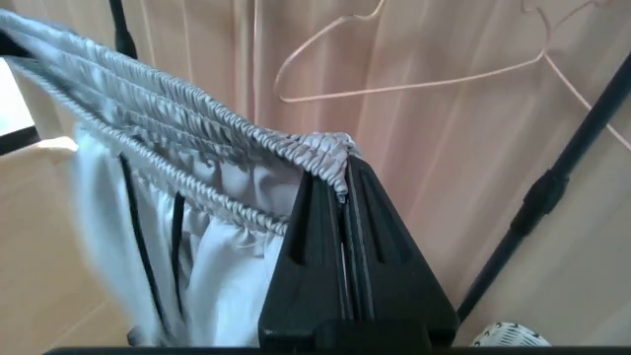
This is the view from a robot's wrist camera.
Along the camera's viewing axis, point (424, 165) is seventy-four centimetres out.
Looking at point (70, 219) and point (540, 324), the camera sits closer to point (540, 324).
As for point (62, 174) and point (70, 331), the farther away is point (62, 174).
Point (4, 142) has a depth from the camera of one hundred fifty-one centimetres.
